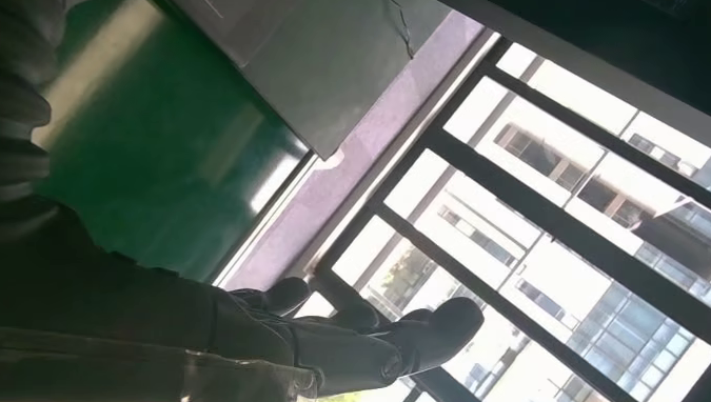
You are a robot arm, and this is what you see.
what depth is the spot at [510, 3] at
About 35.2cm
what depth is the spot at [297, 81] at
About 57.4cm
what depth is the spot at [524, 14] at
About 34.6cm
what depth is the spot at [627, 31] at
About 31.5cm
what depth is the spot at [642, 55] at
About 30.9cm
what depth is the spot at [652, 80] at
About 30.3cm
